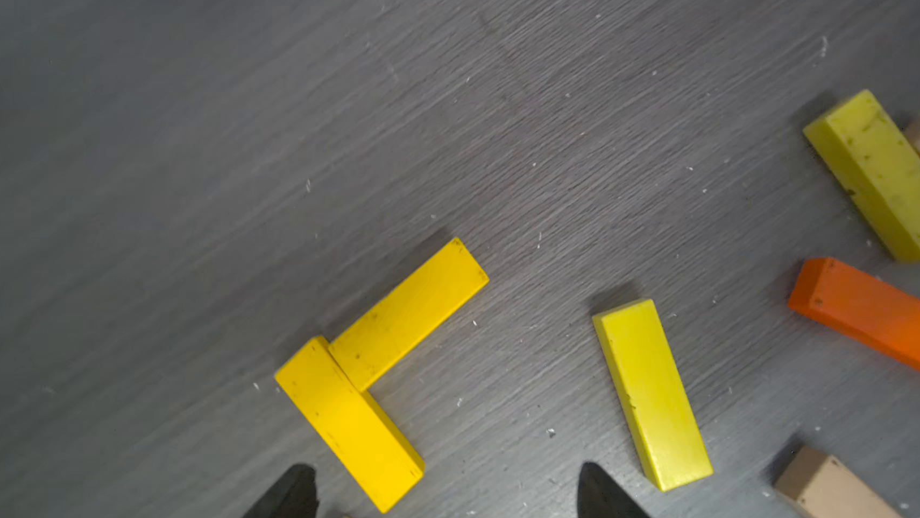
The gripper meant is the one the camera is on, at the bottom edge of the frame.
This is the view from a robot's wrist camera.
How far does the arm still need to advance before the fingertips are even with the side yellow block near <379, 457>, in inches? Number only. 2.5
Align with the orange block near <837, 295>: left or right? right
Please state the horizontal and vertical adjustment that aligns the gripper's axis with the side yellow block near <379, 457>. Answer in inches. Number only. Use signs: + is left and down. [1.1, 2.7]
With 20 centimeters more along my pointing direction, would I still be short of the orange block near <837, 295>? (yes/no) no
